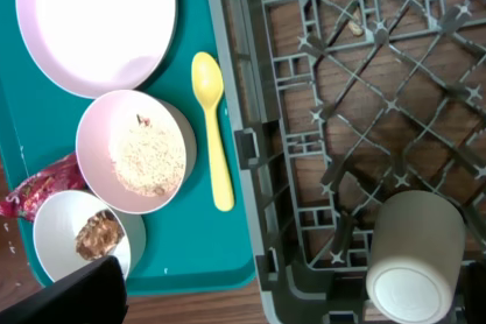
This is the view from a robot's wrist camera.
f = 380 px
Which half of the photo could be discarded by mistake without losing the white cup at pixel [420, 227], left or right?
left
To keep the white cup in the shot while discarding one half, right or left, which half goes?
left
